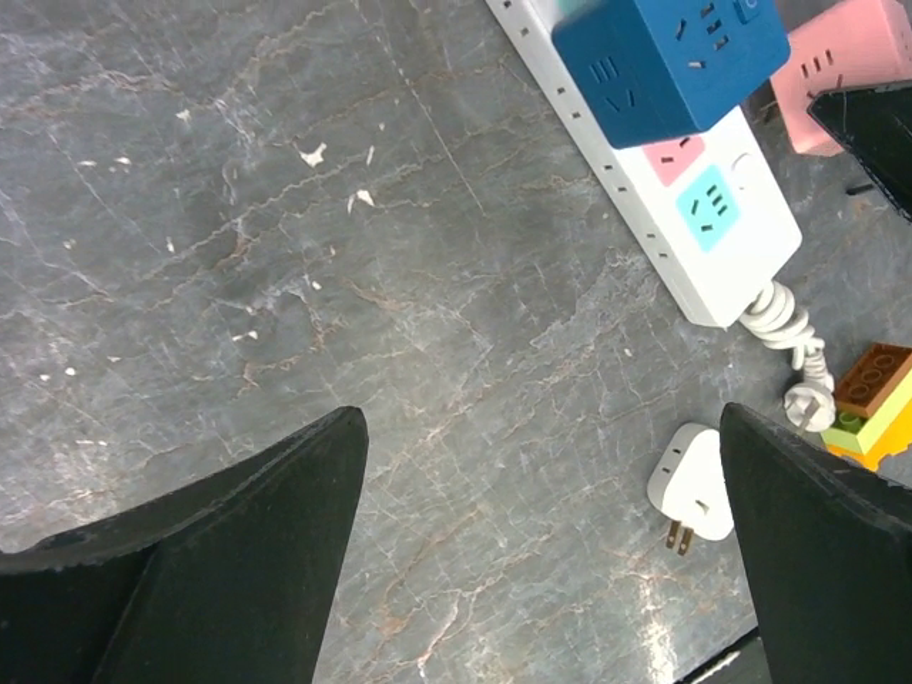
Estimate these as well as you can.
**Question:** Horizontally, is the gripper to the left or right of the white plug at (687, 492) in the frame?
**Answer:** left

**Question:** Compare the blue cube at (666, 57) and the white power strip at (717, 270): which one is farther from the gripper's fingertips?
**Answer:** white power strip

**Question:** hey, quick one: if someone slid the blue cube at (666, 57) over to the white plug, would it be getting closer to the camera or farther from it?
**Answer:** farther

